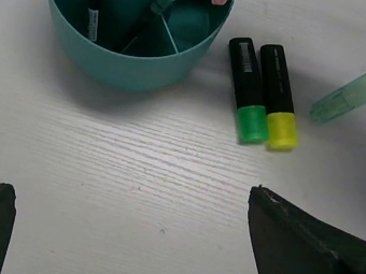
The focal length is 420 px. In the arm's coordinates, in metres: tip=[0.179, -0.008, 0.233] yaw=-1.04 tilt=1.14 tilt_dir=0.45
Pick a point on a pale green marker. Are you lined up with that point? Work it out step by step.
Pale green marker: at (347, 97)
Going straight down, the gripper lands at: (96, 229)
Error right in the image ≈ 0.238 m
Error up in the image ≈ 0.129 m
Image right, in the arm's axes = (cos(yaw), sin(yaw)) = (cos(-1.04), sin(-1.04)) = (0.506, -0.862)
Image up, in the arm's axes = (-sin(yaw), cos(yaw)) = (0.862, 0.506)
Move = error right * image right + error up * image up = 0.238 * (0.506, -0.862) + 0.129 * (0.862, 0.506) = (0.232, -0.140) m
Target = tip + move = (0.179, -0.008) + (0.232, -0.140) = (0.411, -0.148) m
Length of the move = sqrt(0.232^2 + (-0.140)^2) = 0.271 m
Lined up (within 0.02 m)? 0.271 >= 0.02, so no
